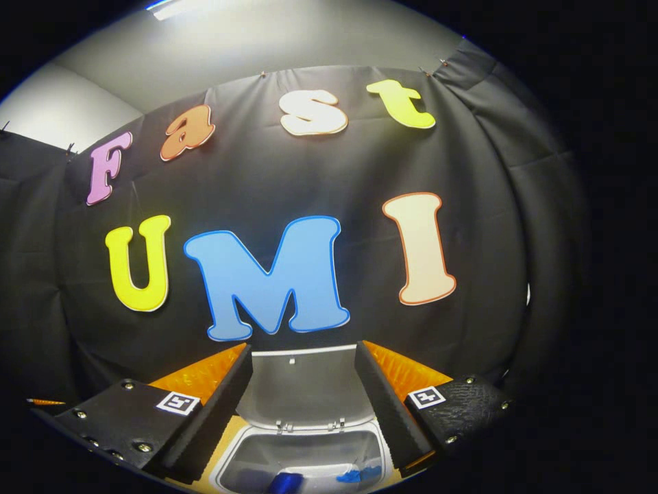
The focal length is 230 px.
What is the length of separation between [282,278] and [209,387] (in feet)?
1.149

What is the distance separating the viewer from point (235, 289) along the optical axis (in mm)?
412

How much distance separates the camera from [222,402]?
6.9 cm

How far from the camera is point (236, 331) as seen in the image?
405 mm

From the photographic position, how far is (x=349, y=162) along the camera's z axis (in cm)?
45.8

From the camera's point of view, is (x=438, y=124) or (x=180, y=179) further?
(x=438, y=124)

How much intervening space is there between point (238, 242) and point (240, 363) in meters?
0.353

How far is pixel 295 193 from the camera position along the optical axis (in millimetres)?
443

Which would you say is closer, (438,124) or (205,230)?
(205,230)

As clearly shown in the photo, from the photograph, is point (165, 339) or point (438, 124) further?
point (438, 124)

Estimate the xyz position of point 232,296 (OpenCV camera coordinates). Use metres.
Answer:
(-0.198, 0.115, 0.410)

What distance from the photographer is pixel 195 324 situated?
1.319 ft

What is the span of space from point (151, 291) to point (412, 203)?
66.7 centimetres

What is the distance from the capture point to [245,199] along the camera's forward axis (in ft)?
1.423

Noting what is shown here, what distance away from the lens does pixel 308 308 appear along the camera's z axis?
423 millimetres

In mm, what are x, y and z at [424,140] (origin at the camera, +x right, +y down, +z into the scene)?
(266, -322, 487)

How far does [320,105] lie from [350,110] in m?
0.082

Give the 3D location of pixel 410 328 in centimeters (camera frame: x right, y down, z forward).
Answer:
(18.9, 20.5, 44.2)

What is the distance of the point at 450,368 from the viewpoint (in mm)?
445

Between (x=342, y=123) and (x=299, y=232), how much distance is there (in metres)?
0.337

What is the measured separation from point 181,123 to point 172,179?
241mm
